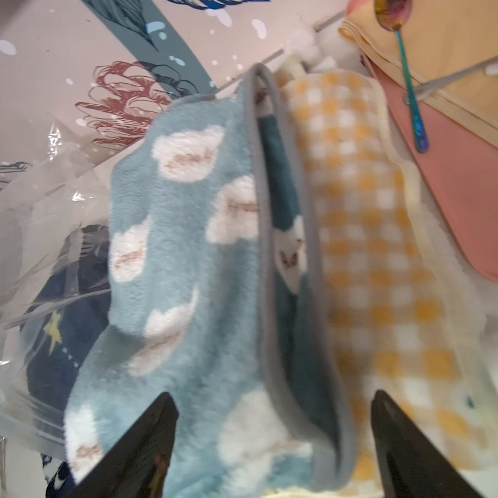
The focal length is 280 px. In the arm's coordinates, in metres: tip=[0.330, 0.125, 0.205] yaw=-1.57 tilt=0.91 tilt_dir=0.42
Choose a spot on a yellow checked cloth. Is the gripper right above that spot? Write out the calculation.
Yellow checked cloth: at (365, 215)
Where the gripper would land: (316, 389)
Offset right in the image ≈ 0.025 m
Offset up in the image ≈ 0.102 m
Image right, in the arm's axes = (cos(yaw), sin(yaw)) = (cos(-1.57), sin(-1.57)) = (0.001, -1.000)
Image up, in the arm's axes = (-sin(yaw), cos(yaw)) = (1.000, 0.001)
Move = offset right × image right + offset up × image up = 0.025 × (0.001, -1.000) + 0.102 × (1.000, 0.001) = (0.102, -0.025) m
New position = tip + move = (0.330, 0.125) + (0.102, -0.025) = (0.432, 0.100) m
Length of the move = √(0.102² + (-0.025)²) = 0.105 m
Lined up (within 0.02 m)? 0.105 ≥ 0.02, so no
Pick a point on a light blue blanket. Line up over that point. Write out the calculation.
Light blue blanket: at (180, 258)
Where the gripper would land: (316, 389)
Offset right in the image ≈ -0.101 m
Offset up in the image ≈ 0.076 m
Image right, in the arm's axes = (cos(yaw), sin(yaw)) = (cos(-1.57), sin(-1.57)) = (0.001, -1.000)
Image up, in the arm's axes = (-sin(yaw), cos(yaw)) = (1.000, 0.001)
Move = offset right × image right + offset up × image up = -0.101 × (0.001, -1.000) + 0.076 × (1.000, 0.001) = (0.076, 0.101) m
New position = tip + move = (0.330, 0.125) + (0.076, 0.101) = (0.406, 0.226) m
Length of the move = √(0.076² + 0.101²) = 0.126 m
Lined up to begin with (within 0.02 m)? 0.126 ≥ 0.02, so no
